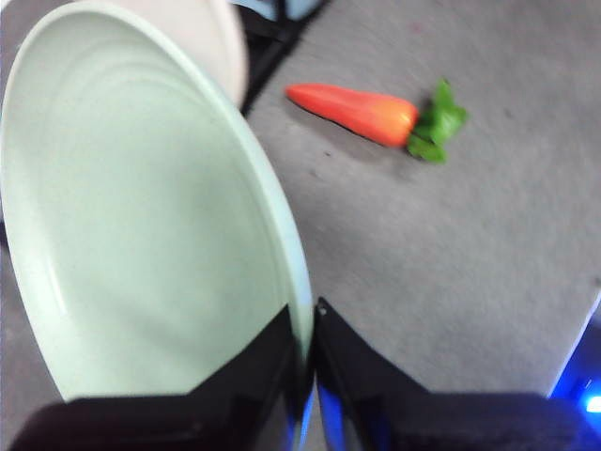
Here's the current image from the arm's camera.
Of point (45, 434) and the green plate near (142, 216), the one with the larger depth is the green plate near (142, 216).
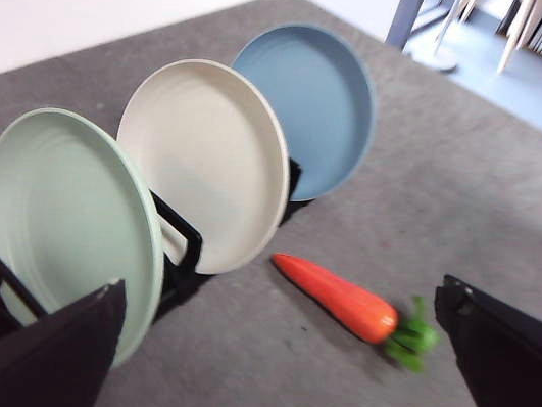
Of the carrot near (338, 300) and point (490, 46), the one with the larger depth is point (490, 46).
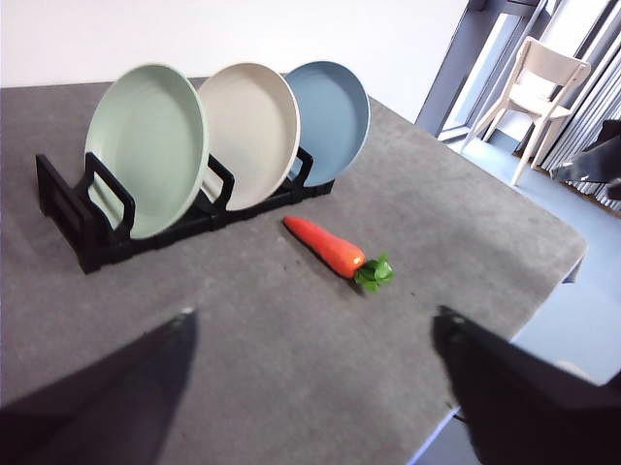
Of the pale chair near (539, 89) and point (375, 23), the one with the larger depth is the pale chair near (539, 89).
